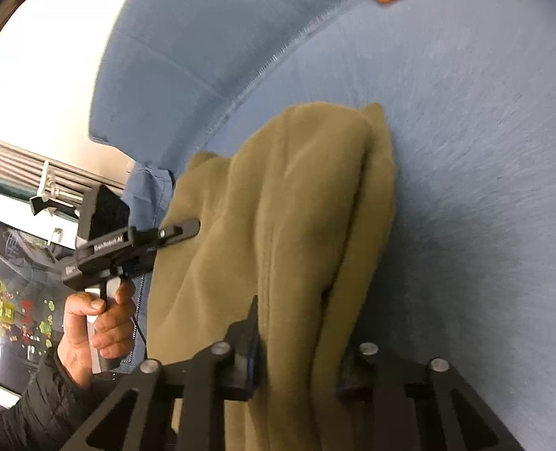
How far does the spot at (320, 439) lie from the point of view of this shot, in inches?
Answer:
2.9 inches
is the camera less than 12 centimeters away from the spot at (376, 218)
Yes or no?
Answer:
yes
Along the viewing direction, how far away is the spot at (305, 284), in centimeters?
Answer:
8.4 centimeters
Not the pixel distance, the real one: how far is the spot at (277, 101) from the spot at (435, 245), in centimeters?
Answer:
31.7 centimeters
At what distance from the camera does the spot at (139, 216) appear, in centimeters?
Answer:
64.2 centimeters
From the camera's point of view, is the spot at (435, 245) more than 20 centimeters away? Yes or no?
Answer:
no
